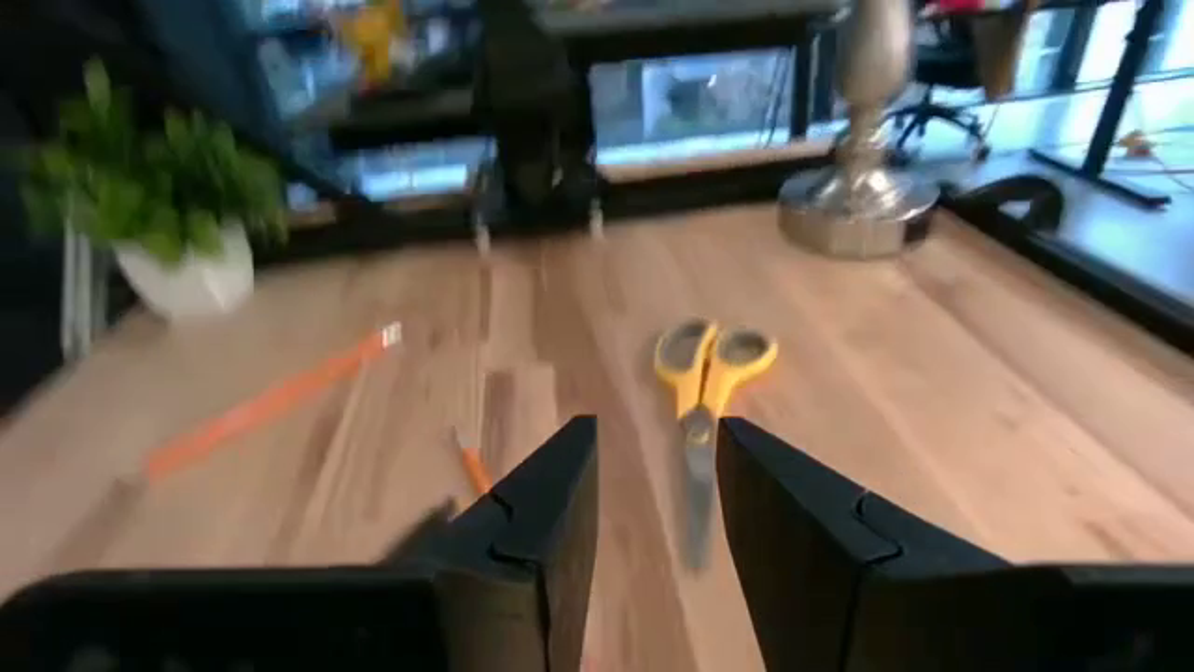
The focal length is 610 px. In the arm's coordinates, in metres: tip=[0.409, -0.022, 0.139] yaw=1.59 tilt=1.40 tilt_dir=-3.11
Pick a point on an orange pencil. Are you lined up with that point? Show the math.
Orange pencil: pixel (196, 445)
Spot straight below the gripper: below the picture
Error right in the picture ≈ -0.266 m
Error up in the picture ≈ 0.191 m
Picture right, in the arm's axes = (cos(yaw), sin(yaw)) = (cos(1.59), sin(1.59)) = (-0.019, 1.000)
Picture up, in the arm's axes = (-sin(yaw), cos(yaw)) = (-1.000, -0.019)
Move = error right * picture right + error up * picture up = -0.266 * (-0.019, 1.000) + 0.191 * (-1.000, -0.019) = (-0.186, -0.270) m
New position = tip + move = (0.409, -0.022) + (-0.186, -0.270) = (0.223, -0.292) m
Distance to move = sqrt((-0.186)^2 + (-0.270)^2) = 0.328 m
Lined up (within 0.02 m)? 0.328 >= 0.02, so no
